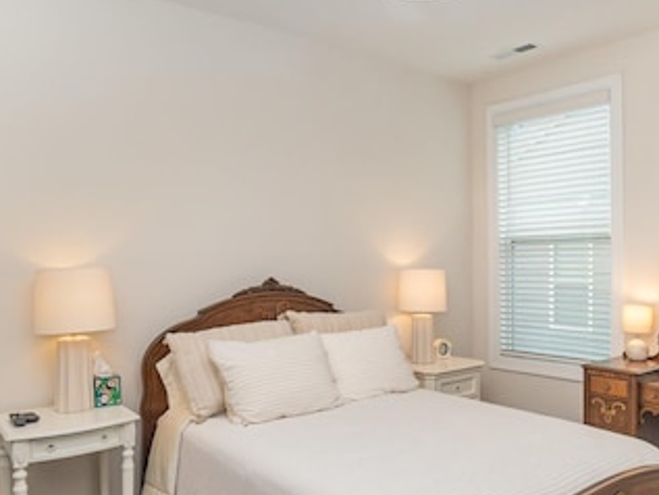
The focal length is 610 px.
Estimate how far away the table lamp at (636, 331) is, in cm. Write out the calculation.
Edge pixels: (638, 302), (638, 362)
True span ~ 35.2 cm
Span in the image = 362 - 302 = 60 px
Distance from the camera = focal length * true span / span in the image = 610 * 35.2 / 60 = 357.9 cm
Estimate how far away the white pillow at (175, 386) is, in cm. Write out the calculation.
Edge pixels: (165, 356), (198, 421)
True span ~ 35.6 cm
Span in the image = sqrt((198 - 165)**2 + (421 - 356)**2) = 73 px
Distance from the camera = focal length * true span / span in the image = 610 * 35.6 / 73 = 297.5 cm
